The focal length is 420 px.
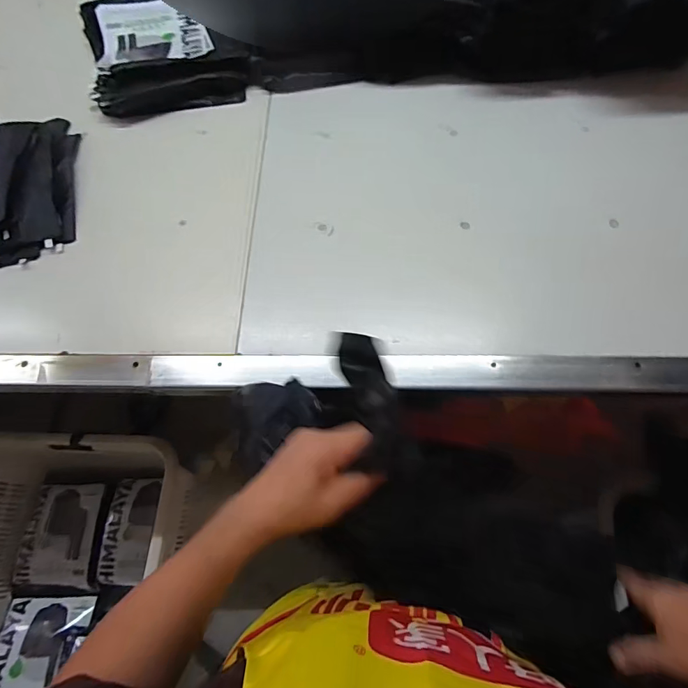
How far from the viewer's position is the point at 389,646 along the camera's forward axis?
0.288 m

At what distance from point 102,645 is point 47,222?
2.193 ft

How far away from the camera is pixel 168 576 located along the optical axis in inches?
12.65

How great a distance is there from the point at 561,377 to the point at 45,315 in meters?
0.790

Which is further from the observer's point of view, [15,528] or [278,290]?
[15,528]

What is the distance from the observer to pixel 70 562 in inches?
43.71

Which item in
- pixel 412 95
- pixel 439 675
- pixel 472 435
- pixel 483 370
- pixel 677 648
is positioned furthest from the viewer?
pixel 472 435

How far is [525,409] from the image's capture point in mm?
1350

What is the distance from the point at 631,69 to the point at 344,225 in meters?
0.654

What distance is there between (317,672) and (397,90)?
36.18 inches

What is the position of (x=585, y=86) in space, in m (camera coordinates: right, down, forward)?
(0.467, -0.497, 0.808)

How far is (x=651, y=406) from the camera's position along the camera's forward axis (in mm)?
1115

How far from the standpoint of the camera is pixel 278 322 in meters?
0.664

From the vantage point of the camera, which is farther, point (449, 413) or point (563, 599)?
point (449, 413)

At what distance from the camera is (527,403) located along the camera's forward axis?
1346 mm

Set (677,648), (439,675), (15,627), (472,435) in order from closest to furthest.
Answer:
1. (439,675)
2. (677,648)
3. (15,627)
4. (472,435)

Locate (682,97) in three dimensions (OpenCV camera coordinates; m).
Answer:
(0.633, -0.462, 0.784)

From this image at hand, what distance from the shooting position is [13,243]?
0.693 m

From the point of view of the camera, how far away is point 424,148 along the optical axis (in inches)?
30.86

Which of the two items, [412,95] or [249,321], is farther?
[412,95]

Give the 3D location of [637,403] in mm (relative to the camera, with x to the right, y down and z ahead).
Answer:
(803, 163, 1146)

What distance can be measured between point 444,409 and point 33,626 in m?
1.294

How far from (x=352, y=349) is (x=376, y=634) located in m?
0.223
